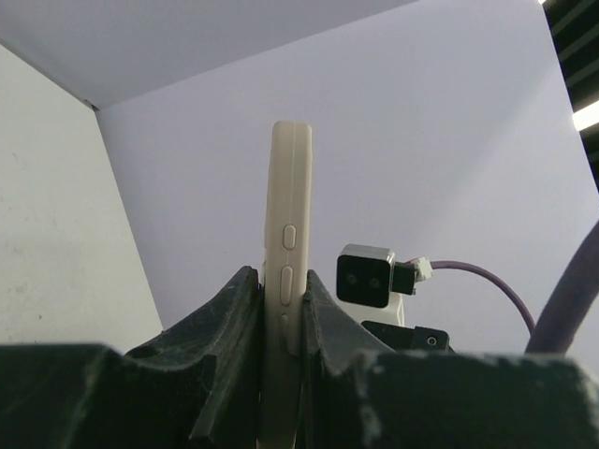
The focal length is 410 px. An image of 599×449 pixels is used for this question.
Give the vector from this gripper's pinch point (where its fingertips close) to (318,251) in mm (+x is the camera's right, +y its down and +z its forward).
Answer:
(44, 34, 645)

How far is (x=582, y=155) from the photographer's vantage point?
2.695ft

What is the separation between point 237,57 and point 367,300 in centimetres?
66.5

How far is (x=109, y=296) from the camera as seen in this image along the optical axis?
573mm

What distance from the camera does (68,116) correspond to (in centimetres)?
65.1

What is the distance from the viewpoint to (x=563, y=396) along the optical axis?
1.24 inches

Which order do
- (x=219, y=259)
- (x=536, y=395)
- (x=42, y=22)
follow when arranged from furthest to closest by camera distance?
(x=219, y=259) > (x=42, y=22) > (x=536, y=395)

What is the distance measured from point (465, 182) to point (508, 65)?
26.3cm

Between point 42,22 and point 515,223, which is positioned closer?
point 42,22

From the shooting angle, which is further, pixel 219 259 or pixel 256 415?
pixel 219 259

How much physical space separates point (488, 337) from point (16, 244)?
78.5 cm

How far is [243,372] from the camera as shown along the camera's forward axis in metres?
0.086

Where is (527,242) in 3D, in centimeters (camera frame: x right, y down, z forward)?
(45.1, 3.6, 80.2)

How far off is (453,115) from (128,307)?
2.308ft

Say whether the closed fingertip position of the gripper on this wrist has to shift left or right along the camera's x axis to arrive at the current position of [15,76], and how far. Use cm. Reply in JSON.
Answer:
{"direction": "left", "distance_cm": 37.4}

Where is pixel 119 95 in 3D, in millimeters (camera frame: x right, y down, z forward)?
(-359, -256, 800)

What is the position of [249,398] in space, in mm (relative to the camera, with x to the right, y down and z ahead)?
(-12, 42, 96)

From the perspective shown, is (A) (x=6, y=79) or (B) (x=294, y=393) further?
(A) (x=6, y=79)

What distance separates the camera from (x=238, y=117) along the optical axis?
0.820 meters

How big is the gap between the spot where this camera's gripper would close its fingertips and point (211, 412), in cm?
9.0

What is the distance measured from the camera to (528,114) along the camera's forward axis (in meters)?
0.827

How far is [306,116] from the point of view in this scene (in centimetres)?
82.1

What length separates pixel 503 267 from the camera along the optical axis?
0.796 metres

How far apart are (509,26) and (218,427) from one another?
3.283ft

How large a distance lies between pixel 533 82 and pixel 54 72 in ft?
2.971

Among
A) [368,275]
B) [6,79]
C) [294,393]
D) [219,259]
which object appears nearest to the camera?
[294,393]

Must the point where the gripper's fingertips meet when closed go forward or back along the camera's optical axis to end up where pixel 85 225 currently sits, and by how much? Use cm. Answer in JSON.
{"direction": "forward", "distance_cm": 42.9}
